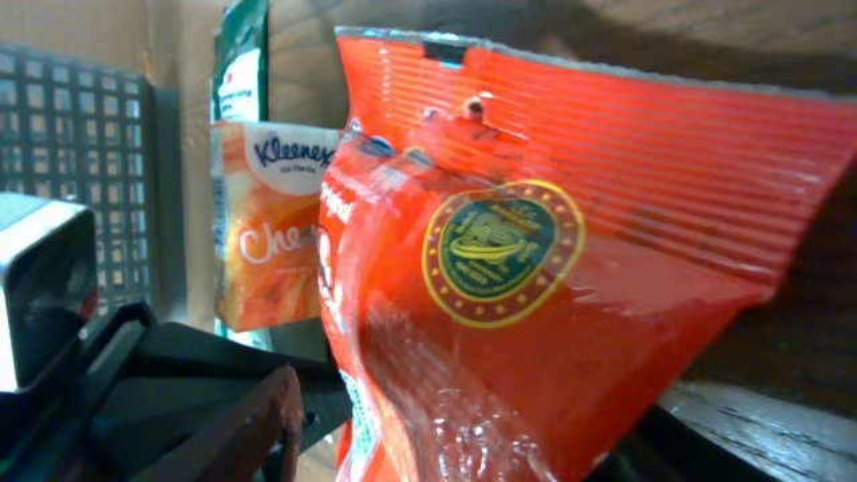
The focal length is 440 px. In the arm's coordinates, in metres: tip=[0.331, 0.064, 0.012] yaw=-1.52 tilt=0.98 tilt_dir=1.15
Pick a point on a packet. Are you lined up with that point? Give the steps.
Packet: pixel (569, 201)
Going straight down, the gripper lands at: (423, 398)
Gap right in the picture ≈ 0.025 m
Gap up in the picture ≈ 0.043 m
Picture right, in the arm's axes = (cos(yaw), sin(yaw)) = (cos(-1.52), sin(-1.52)) = (0.051, -0.999)
Picture up, in the arm's axes = (-sin(yaw), cos(yaw)) = (0.999, 0.051)
Move = gap right × picture right + gap up × picture up = 0.025 × (0.051, -0.999) + 0.043 × (0.999, 0.051) = (0.044, -0.023) m
Target = tip + move = (0.331, 0.064) + (0.044, -0.023) = (0.375, 0.041) m
Length of the move = √(0.044² + (-0.023)²) = 0.050 m
Lined up (within 0.02 m)? 0.050 ≥ 0.02, so no
